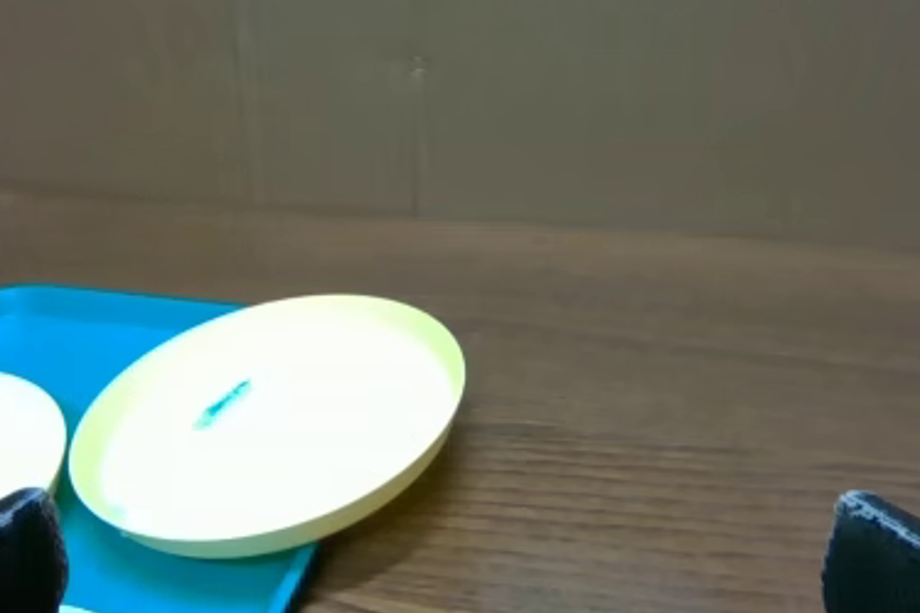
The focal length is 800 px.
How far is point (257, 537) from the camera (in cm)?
30.2
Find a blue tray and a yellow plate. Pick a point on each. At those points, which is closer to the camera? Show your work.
Blue tray: pixel (50, 333), depth ≈ 49.5 cm
Yellow plate: pixel (269, 424), depth ≈ 39.9 cm
Depths: 39.9 < 49.5
Closer: yellow plate
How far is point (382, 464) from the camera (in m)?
0.355
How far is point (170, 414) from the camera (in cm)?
40.1
